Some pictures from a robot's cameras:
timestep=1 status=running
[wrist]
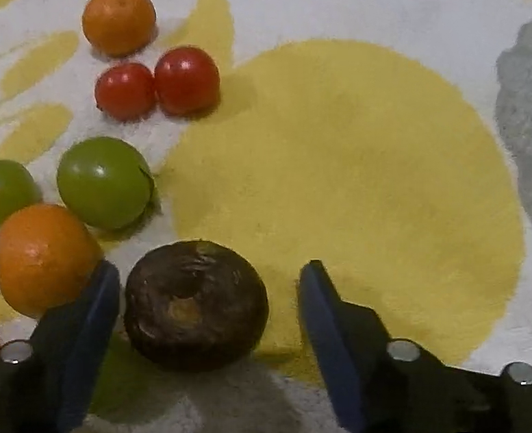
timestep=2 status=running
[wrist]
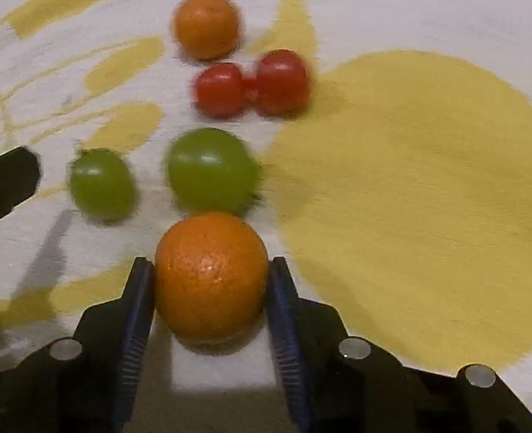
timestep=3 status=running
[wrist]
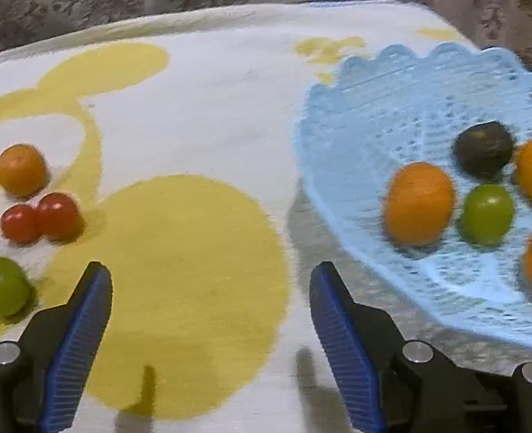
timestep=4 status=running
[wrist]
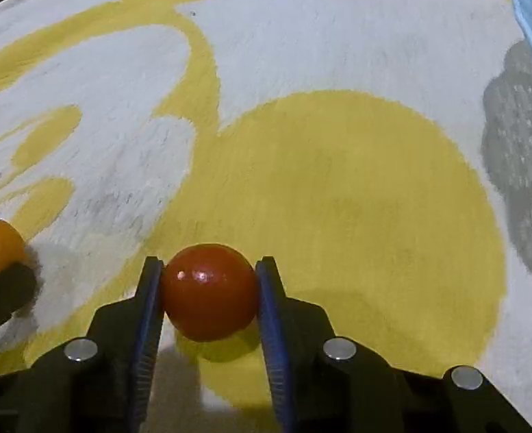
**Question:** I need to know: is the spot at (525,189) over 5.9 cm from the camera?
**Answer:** Yep

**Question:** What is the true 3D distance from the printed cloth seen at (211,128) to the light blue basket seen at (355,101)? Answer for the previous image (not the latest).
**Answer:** My estimate is 11.5 cm.

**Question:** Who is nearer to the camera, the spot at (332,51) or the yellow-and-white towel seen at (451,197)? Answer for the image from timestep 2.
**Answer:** The yellow-and-white towel seen at (451,197), by the look of it.

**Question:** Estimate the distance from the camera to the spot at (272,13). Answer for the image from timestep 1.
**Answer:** 21.0 cm from the camera.

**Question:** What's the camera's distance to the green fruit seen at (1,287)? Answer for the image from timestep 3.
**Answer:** 18.6 cm.

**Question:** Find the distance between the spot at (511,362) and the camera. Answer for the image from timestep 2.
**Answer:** Depth: 11.6 cm.

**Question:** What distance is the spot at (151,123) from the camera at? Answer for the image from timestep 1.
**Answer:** The camera is 17.8 cm from the spot at (151,123).

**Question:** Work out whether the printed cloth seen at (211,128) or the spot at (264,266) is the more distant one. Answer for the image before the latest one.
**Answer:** The more distant is the printed cloth seen at (211,128).

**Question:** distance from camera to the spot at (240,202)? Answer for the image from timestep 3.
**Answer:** Its depth is about 24.9 cm.

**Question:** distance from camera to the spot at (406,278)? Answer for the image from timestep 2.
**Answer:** It's roughly 14.1 cm from the lens.

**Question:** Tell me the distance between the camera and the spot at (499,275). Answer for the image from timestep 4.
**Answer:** Depth: 13.1 cm.

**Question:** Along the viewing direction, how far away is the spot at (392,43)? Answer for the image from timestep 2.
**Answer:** Depth: 21.0 cm.

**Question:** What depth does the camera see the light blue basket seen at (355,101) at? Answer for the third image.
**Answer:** Looks like 23.7 cm.

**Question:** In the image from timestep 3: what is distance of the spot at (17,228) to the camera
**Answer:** 22.9 cm, roughly.

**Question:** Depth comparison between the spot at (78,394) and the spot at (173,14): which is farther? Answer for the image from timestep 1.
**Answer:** The spot at (173,14) is more distant.

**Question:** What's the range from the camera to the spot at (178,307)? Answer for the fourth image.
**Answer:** 11.4 cm.

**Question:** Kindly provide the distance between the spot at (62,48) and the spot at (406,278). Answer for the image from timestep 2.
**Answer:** About 26.3 cm apart.

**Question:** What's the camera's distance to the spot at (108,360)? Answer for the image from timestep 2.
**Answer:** Its depth is about 7.7 cm.

